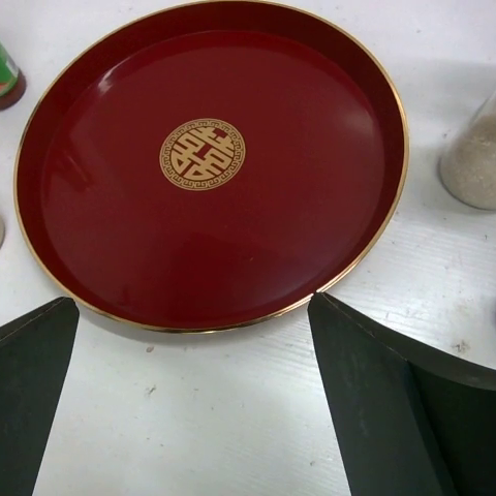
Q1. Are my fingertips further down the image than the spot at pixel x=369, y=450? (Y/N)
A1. N.

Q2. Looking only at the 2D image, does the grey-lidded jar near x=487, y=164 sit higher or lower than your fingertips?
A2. Higher.

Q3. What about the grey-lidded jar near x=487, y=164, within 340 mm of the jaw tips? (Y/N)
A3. Y.

